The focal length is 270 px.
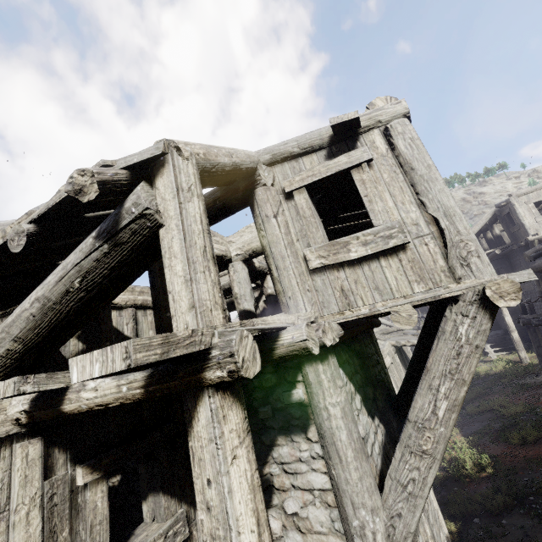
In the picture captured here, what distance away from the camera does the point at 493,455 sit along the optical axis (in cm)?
943

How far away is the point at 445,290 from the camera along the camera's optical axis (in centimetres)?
316

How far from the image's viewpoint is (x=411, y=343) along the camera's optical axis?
15.8m

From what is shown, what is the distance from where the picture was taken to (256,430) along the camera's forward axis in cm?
390

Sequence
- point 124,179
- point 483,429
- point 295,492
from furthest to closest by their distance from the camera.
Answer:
point 483,429 > point 295,492 > point 124,179

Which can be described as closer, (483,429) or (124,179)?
(124,179)

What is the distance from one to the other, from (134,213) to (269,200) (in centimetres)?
246

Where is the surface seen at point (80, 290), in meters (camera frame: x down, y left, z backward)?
(0.18, 1.73, -2.45)

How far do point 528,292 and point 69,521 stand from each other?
25.9m

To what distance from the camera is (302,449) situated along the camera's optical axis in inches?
141

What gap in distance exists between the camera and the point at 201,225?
2209 mm

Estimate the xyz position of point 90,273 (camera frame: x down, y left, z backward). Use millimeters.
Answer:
(19, 1585, -2375)

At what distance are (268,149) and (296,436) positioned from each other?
14.5 feet

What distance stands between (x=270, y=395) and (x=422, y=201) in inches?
131

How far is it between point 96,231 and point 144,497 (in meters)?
3.82

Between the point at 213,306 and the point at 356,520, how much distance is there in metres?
3.15

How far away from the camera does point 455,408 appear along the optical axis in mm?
3006

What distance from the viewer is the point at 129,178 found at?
7.40 ft

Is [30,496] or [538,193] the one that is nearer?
[30,496]

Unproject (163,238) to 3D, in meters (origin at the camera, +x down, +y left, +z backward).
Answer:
(-0.26, 0.87, -2.17)

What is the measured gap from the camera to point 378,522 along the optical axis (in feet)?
10.2

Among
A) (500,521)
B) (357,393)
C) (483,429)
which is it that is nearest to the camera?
(357,393)

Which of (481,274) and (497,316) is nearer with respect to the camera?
(481,274)
